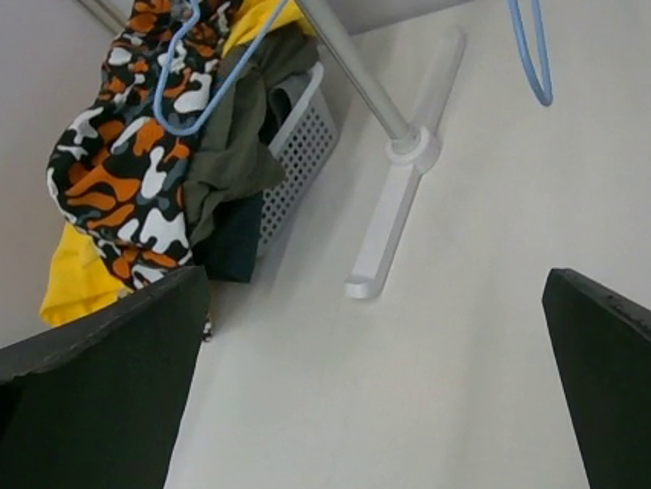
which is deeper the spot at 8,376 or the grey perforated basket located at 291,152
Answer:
grey perforated basket located at 291,152
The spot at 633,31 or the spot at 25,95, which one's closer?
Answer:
spot at 633,31
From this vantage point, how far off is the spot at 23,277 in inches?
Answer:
36.6
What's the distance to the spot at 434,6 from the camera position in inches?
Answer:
31.6
